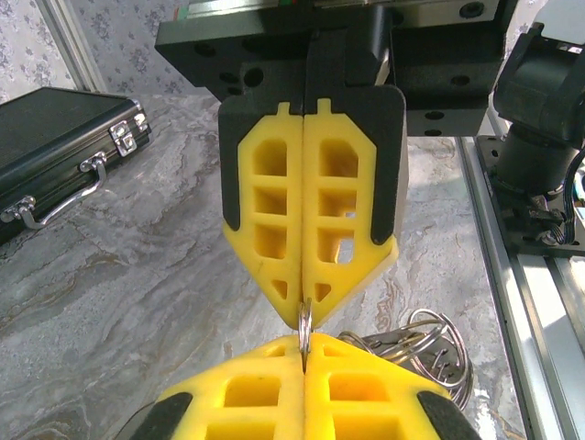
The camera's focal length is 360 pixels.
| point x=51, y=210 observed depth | 400 mm |
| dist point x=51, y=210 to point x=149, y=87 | 458 mm |
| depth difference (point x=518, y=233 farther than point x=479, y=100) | 205 mm |
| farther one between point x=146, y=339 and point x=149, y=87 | Point x=149, y=87 |
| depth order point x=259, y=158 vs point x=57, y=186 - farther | Point x=57, y=186 |
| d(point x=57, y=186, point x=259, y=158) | 388 mm |
